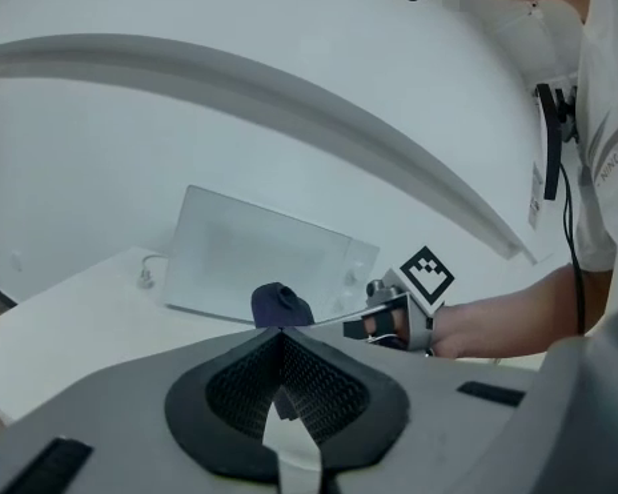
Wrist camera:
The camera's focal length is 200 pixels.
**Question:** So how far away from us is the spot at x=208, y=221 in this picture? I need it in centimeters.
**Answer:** about 33.4 centimeters

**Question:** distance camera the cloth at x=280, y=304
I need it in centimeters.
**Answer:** about 22.2 centimeters

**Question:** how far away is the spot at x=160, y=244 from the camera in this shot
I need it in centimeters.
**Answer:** about 67.8 centimeters

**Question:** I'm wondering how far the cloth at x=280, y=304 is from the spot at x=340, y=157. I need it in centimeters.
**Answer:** about 78.9 centimeters

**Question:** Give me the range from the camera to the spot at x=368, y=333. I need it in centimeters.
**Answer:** about 20.3 centimeters

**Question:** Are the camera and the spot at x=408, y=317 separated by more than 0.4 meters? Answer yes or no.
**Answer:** no

